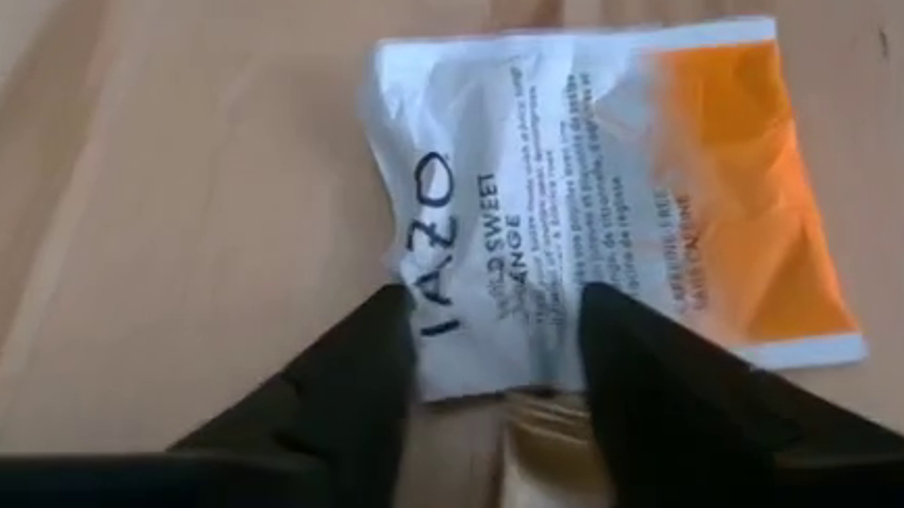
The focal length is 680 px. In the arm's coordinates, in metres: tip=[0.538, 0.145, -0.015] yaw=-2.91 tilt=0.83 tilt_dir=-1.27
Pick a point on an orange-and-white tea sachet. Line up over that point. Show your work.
Orange-and-white tea sachet: at (596, 215)
Going straight down, the gripper lands at: (506, 307)
Error right in the image ≈ 0.012 m
Error up in the image ≈ 0.006 m
Image right, in the arm's axes = (cos(yaw), sin(yaw)) = (cos(-2.91), sin(-2.91)) = (-0.973, -0.230)
Image up, in the arm's axes = (-sin(yaw), cos(yaw)) = (0.230, -0.973)
Move = error right × image right + error up × image up = 0.012 × (-0.973, -0.230) + 0.006 × (0.230, -0.973) = (-0.010, -0.009) m
Target = tip + move = (0.538, 0.145) + (-0.010, -0.009) = (0.528, 0.136) m
Distance to move = √((-0.010)² + (-0.009)²) = 0.013 m
Already lined up (within 0.02 m)? 0.013 < 0.02, so yes
